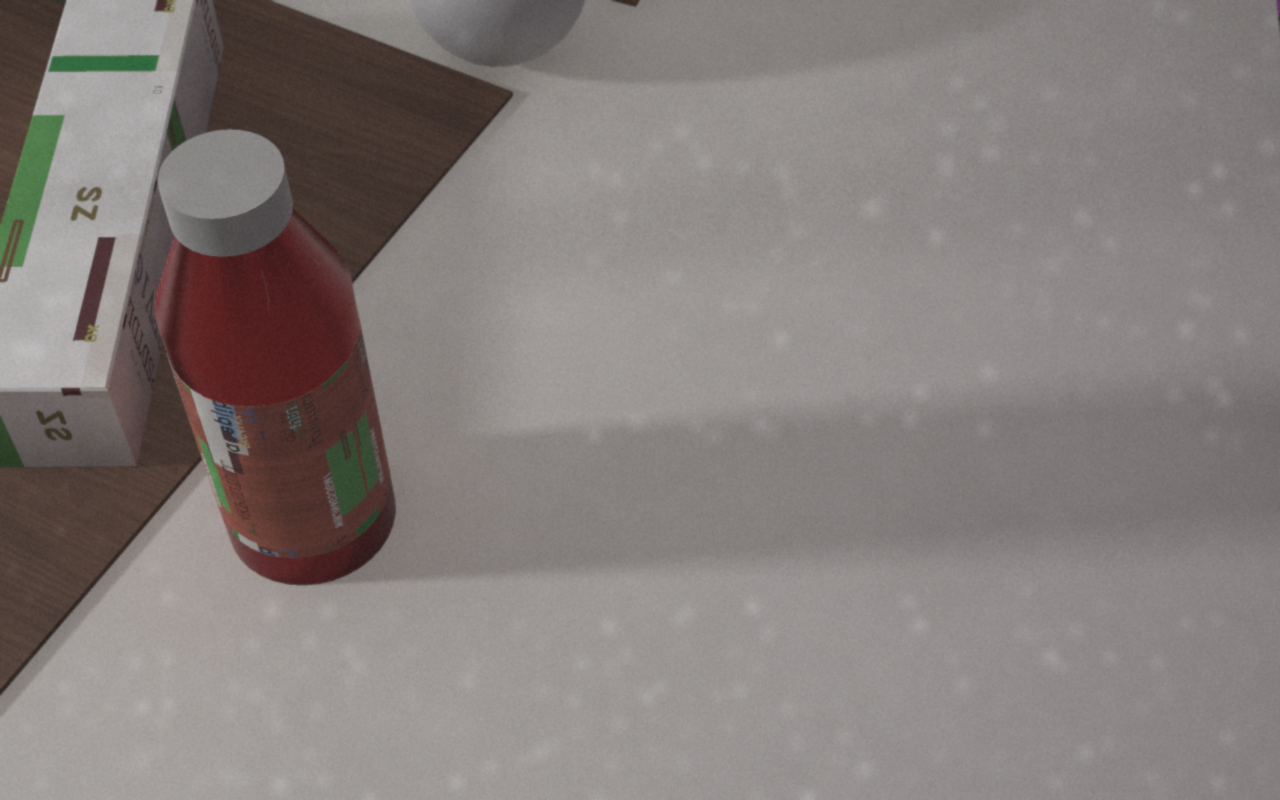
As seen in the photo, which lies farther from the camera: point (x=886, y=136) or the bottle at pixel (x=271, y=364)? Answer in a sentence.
Checking point (x=886, y=136) against the bottle at pixel (x=271, y=364), the farther from the camera turns out to be point (x=886, y=136).
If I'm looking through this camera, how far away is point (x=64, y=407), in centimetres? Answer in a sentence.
Point (x=64, y=407) lies at roughly 52.6 cm from the camera.
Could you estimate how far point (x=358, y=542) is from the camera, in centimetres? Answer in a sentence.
The depth of point (x=358, y=542) is 52.1 cm.
